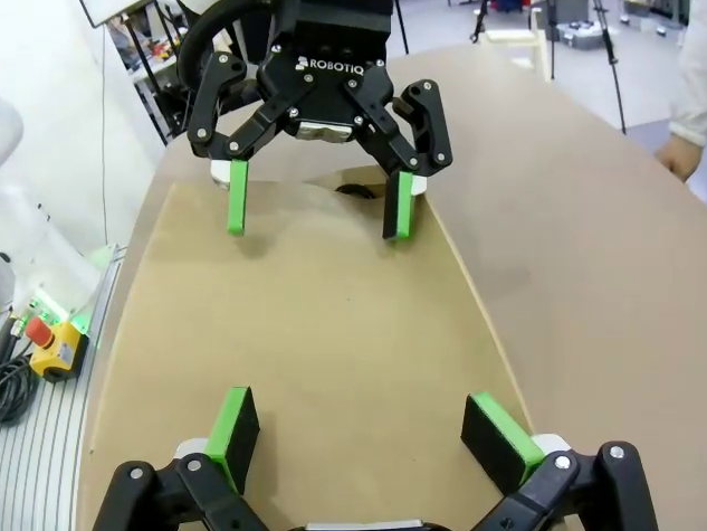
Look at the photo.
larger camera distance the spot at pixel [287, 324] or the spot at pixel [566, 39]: The spot at pixel [566, 39].
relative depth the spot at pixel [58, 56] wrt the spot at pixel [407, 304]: 830 mm.
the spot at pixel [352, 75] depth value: 223 mm.
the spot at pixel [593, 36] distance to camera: 2501 mm.
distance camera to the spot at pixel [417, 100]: 233 mm.
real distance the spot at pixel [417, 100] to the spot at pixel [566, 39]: 3443 mm.
